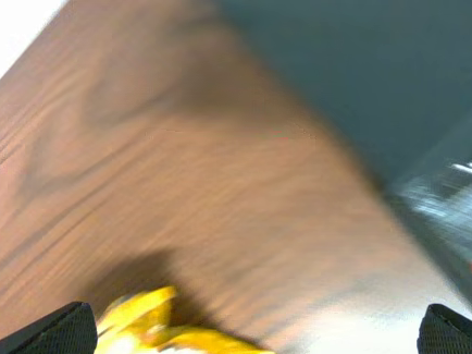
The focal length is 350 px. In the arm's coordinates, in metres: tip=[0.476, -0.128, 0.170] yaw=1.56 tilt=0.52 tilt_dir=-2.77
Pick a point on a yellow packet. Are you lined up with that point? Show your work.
Yellow packet: at (175, 346)
Spot straight below the gripper: (300, 246)
Gap right in the image ≈ -0.082 m
Gap up in the image ≈ -0.068 m
Image right, in the arm's axes = (cos(yaw), sin(yaw)) = (cos(1.56), sin(1.56)) = (0.011, 1.000)
Image up, in the arm's axes = (-sin(yaw), cos(yaw)) = (-1.000, 0.011)
Move = gap right × image right + gap up × image up = -0.082 × (0.011, 1.000) + (-0.068) × (-1.000, 0.011) = (0.067, -0.083) m
Target = tip + move = (0.476, -0.128) + (0.067, -0.083) = (0.543, -0.211) m
Length of the move = √(0.067² + (-0.083)²) = 0.107 m
Lined up (within 0.02 m)? 0.107 ≥ 0.02, so no
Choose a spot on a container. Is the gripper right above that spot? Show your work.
Container: at (393, 87)
Spot straight below the gripper: (300, 246)
Gap right in the image ≈ 0.065 m
Gap up in the image ≈ 0.114 m
Image right, in the arm's axes = (cos(yaw), sin(yaw)) = (cos(1.56), sin(1.56)) = (0.011, 1.000)
Image up, in the arm's axes = (-sin(yaw), cos(yaw)) = (-1.000, 0.011)
Move = gap right × image right + gap up × image up = 0.065 × (0.011, 1.000) + 0.114 × (-1.000, 0.011) = (-0.113, 0.066) m
Target = tip + move = (0.476, -0.128) + (-0.113, 0.066) = (0.363, -0.062) m
Length of the move = √((-0.113)² + 0.066²) = 0.131 m
Lined up (within 0.02 m)? 0.131 ≥ 0.02, so no
